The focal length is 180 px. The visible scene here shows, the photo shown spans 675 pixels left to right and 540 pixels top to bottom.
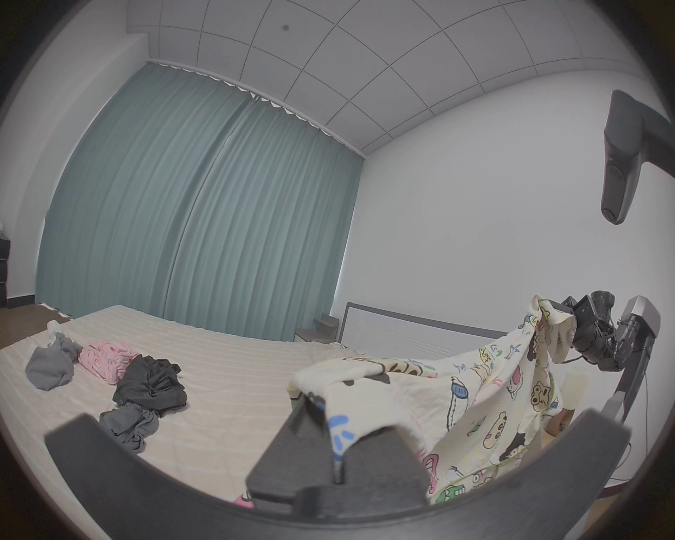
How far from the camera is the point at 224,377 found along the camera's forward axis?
0.655 m

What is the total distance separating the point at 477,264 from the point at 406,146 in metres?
1.600

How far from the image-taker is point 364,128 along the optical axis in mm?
1904

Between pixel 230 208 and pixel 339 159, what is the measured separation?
4.956ft

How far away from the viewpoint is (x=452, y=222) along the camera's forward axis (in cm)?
112.0

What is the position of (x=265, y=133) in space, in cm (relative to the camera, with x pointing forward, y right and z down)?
(162.9, -78.1, -150.4)

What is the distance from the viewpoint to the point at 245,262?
1.608 m

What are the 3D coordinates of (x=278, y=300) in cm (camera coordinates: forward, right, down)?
(179.1, -59.2, 31.3)

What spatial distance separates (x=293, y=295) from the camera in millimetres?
1880

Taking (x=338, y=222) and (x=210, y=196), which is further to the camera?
(x=338, y=222)

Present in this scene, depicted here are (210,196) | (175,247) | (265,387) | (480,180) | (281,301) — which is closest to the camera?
(265,387)

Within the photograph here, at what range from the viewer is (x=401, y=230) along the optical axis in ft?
4.956

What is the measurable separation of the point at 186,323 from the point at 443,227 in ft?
7.354

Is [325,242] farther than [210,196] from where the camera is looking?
Yes

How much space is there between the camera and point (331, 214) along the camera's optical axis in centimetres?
210.8

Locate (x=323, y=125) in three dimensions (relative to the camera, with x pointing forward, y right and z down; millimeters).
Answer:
(1959, -173, -1868)

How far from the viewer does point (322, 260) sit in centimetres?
205.6

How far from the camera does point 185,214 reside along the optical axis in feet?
4.143

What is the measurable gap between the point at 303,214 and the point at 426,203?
4.067ft

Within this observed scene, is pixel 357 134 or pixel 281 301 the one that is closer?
pixel 281 301

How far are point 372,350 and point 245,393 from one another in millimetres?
1013

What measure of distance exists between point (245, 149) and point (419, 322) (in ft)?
7.232

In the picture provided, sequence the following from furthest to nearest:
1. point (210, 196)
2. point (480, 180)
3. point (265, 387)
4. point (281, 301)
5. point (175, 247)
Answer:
point (281, 301), point (210, 196), point (175, 247), point (480, 180), point (265, 387)
